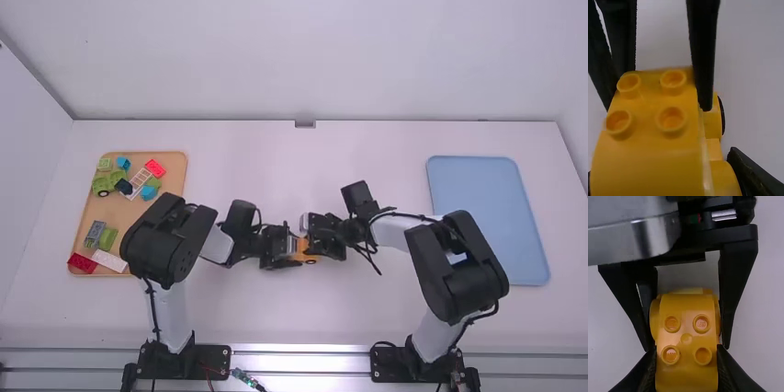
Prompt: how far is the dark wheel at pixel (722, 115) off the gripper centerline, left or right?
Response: right: 2.8 cm

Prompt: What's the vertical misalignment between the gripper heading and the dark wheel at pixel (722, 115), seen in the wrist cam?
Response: up: 2.1 cm

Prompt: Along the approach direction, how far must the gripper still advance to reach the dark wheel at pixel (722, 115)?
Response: roughly 1.3 cm

